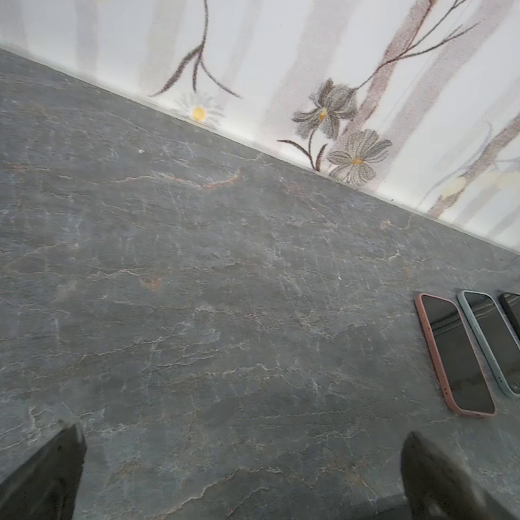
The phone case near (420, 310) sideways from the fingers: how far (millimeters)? right: 253
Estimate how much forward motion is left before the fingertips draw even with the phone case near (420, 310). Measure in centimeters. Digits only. 31.1
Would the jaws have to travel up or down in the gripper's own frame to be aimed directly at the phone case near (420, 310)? down
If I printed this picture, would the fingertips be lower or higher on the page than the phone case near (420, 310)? lower
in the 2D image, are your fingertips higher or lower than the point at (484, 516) higher
